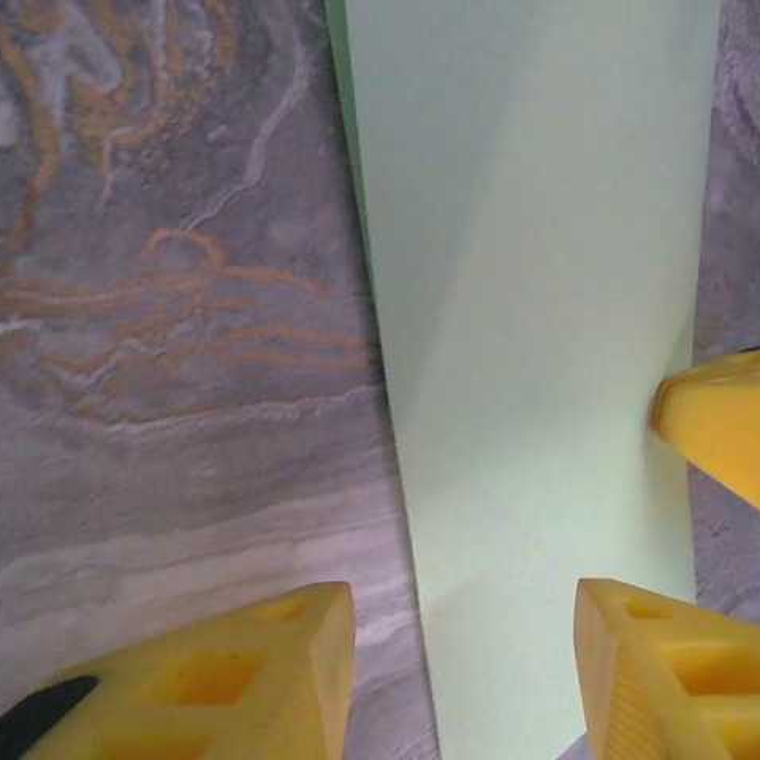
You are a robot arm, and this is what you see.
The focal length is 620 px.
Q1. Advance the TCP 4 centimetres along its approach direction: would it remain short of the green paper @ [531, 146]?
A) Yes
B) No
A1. A) Yes

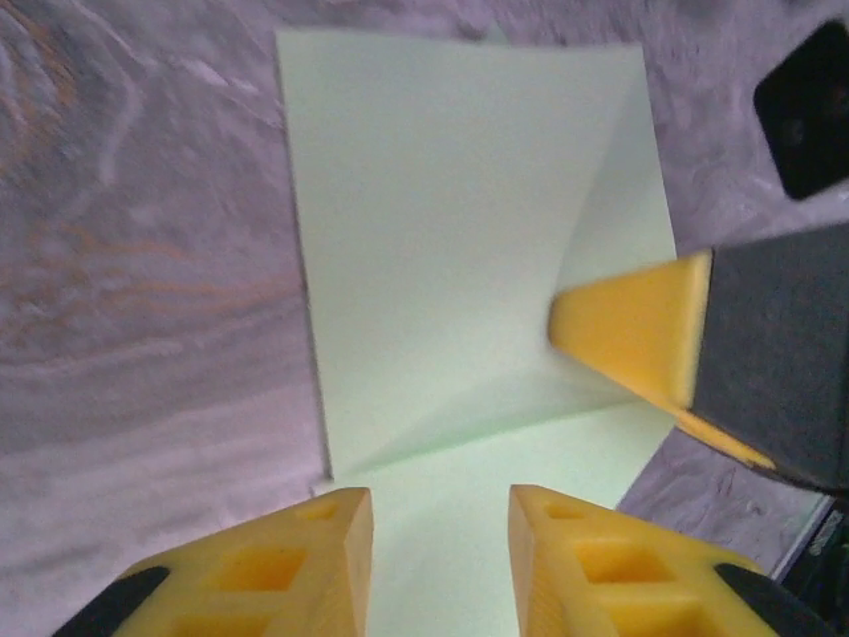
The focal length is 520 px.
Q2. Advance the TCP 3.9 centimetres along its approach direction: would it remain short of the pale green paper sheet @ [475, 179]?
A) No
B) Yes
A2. B) Yes

